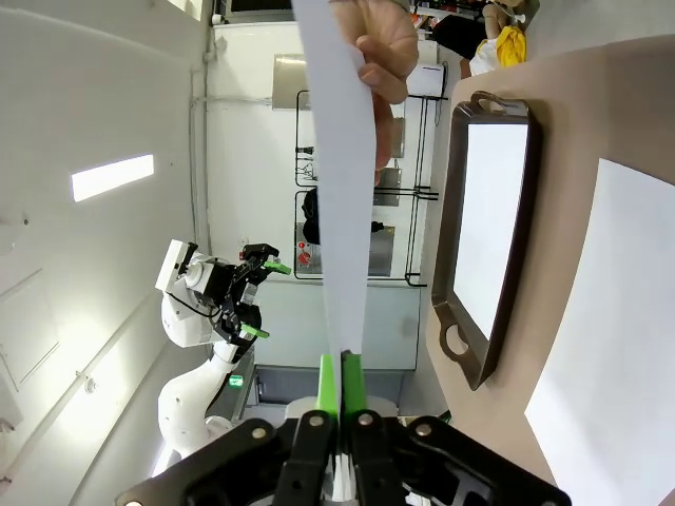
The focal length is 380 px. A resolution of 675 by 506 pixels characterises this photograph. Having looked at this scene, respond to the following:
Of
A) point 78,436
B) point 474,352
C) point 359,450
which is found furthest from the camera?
point 78,436

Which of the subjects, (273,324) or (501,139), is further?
(273,324)

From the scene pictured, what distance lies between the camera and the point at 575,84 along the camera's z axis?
0.962 feet

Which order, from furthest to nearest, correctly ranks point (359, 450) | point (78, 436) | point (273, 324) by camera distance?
point (273, 324) > point (78, 436) > point (359, 450)

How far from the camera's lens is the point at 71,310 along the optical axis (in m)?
1.91

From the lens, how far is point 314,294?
14.906 ft

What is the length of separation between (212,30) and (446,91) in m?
2.67

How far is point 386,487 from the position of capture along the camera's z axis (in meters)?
0.07

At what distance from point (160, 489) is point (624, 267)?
321mm

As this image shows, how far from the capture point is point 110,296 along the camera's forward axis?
2.39 m

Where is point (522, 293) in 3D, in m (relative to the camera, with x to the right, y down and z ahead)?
(0.220, 0.039, 0.423)

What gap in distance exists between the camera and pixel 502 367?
465 mm

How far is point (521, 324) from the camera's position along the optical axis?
0.42m

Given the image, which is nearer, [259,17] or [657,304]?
[657,304]

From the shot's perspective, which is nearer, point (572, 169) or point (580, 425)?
point (580, 425)

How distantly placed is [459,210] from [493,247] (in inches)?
6.07

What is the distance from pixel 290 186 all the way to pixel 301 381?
102.14 inches

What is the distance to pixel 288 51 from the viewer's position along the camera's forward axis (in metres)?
3.62

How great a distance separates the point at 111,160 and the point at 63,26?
1.07m

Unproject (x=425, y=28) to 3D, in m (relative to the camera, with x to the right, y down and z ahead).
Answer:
(0.767, -2.081, 2.911)

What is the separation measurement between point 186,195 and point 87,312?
77.54 inches

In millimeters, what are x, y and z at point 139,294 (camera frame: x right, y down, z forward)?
(-1654, 275, 2845)

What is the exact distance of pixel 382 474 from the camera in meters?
0.08
